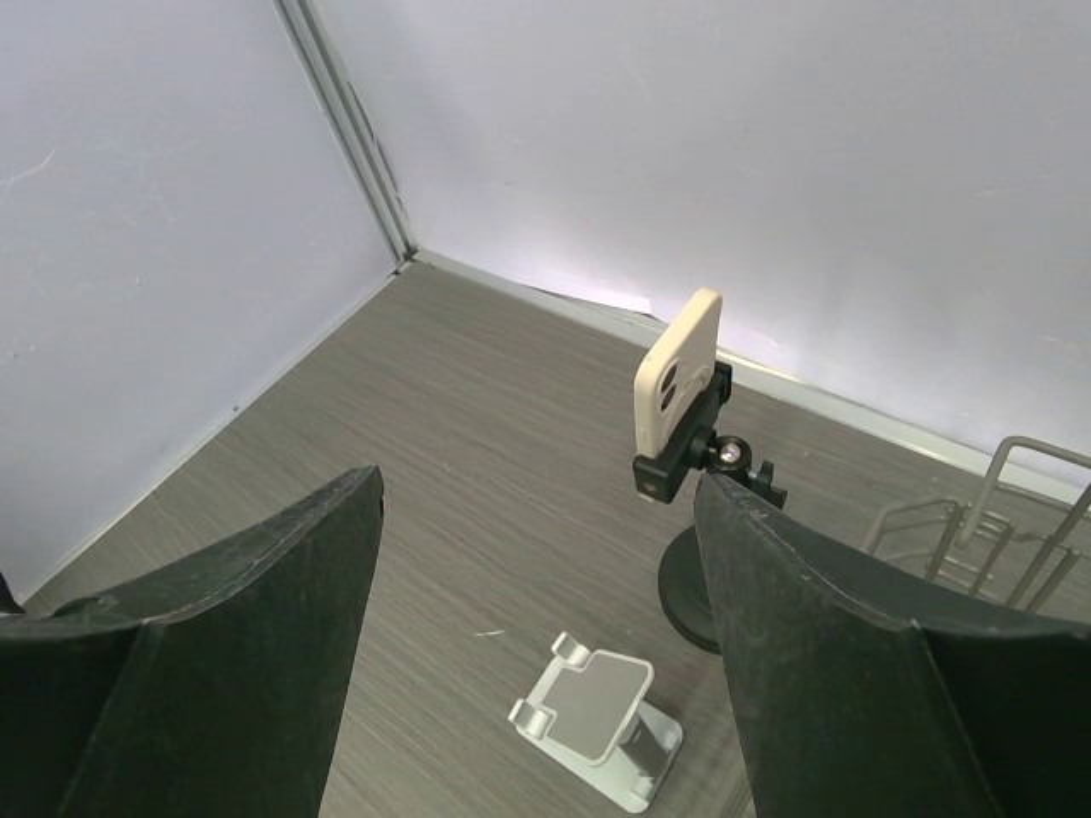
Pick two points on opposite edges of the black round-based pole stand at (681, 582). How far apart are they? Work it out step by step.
Real size ≈ 8.0 cm
Opposite edges: (673, 543), (694, 643)
Apparent size = √((694 − 673)² + (643 − 543)²) = 102 px
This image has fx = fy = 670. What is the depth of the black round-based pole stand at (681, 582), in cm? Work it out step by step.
Distance = focal length × real size / apparent size = 670 × 8.0 / 102 = 52.5 cm
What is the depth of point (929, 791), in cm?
6.4
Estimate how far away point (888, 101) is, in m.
0.436
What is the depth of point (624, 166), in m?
0.618
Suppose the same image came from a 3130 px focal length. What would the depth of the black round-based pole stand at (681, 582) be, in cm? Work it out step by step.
Distance = focal length × real size / apparent size = 3130 × 8.0 / 102 = 245.5 cm
